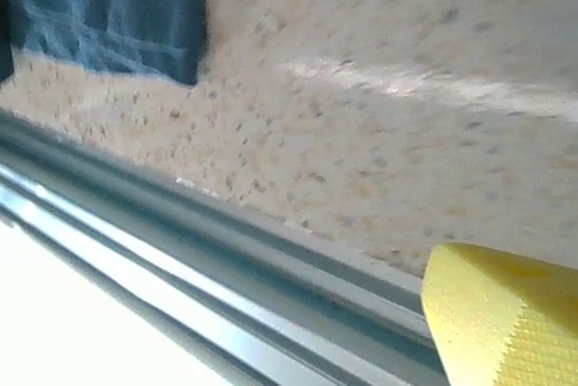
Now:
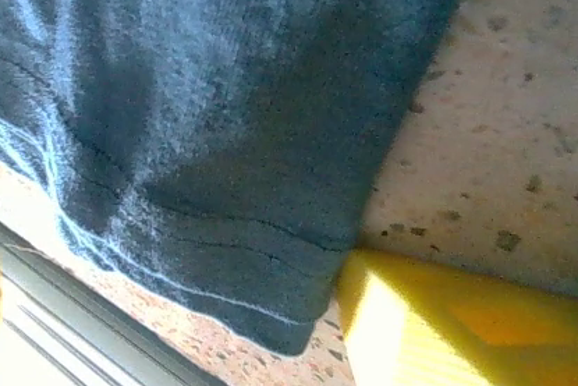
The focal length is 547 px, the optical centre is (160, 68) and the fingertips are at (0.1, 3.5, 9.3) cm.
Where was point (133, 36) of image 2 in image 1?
out of view
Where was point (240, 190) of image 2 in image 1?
out of view
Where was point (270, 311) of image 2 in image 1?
[170, 45]
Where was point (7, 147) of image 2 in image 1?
[53, 41]
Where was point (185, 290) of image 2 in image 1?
[138, 43]
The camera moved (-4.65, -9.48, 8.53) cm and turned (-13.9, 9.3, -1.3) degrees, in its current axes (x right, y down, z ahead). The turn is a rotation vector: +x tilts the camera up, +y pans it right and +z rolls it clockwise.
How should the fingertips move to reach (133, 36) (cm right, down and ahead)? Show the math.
In image 1: out of view, so can't triangulate
Estimated depth ≈ 9.1 cm
Right of the camera = (x − centre x) × depth / focal length = (133 − 160) × 9.1 / 547 = -0.4 cm
Down from the camera = (y − centre y) × depth / focal length = (36 − 68) × 9.1 / 547 = -0.5 cm
Offset = (right, down, depth) − fingertips = (-0.4, -0.5, 9.1) − (0.1, 3.5, 9.3) = (-0.5, -4.0, -0.2) cm
Between the fingers? no
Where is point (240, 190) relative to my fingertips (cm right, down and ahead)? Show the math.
In image 1: out of view, so can't triangulate
Estimated depth ≈ 9.0 cm
Right of the camera = (x − centre x) × depth / focal length = (240 − 160) × 9.0 / 547 = 1.3 cm
Down from the camera = (y − centre y) × depth / focal length = (190 − 68) × 9.0 / 547 = 2.0 cm
Offset = (right, down, depth) − fingertips = (1.3, 2.0, 9.0) − (0.1, 3.5, 9.3) = (1.2, -1.5, -0.3) cm
Between the fingers? maybe
